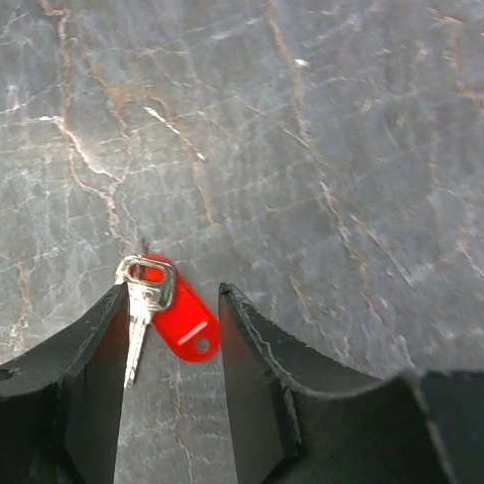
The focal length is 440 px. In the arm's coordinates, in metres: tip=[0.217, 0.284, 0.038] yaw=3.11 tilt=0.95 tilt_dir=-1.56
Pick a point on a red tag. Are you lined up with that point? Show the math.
Red tag: pixel (185, 323)
Where the gripper would land if lowered vertically: (178, 289)
Error right in the image ≈ 0.002 m
Error up in the image ≈ -0.014 m
Image right, in the arm's axes = (cos(yaw), sin(yaw)) = (cos(3.11), sin(3.11)) = (-1.000, 0.032)
Image up, in the arm's axes = (-sin(yaw), cos(yaw)) = (-0.032, -1.000)
Move = error right × image right + error up × image up = 0.002 × (-1.000, 0.032) + (-0.014) × (-0.032, -1.000) = (-0.002, 0.014) m
Goal = tip + move = (0.217, 0.284) + (-0.002, 0.014) = (0.215, 0.298) m
Length of the move = √((-0.002)² + 0.014²) = 0.014 m
Lined up (within 0.02 m)? 0.014 < 0.02, so yes
